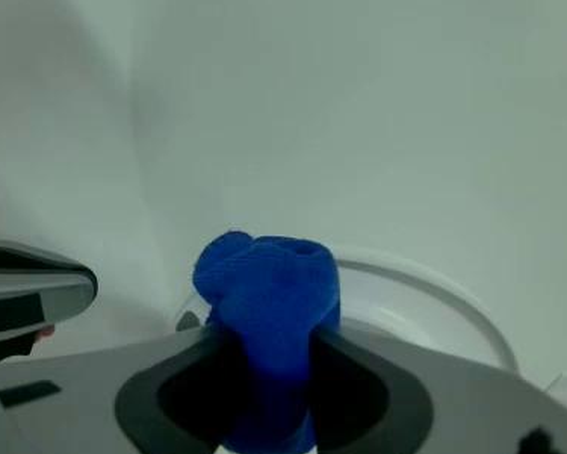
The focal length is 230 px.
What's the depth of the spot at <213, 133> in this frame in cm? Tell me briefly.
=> 43.3 cm or so.
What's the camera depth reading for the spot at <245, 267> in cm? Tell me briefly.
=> Approximately 9.3 cm.
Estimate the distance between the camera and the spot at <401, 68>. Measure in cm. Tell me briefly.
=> 27.4 cm or so.
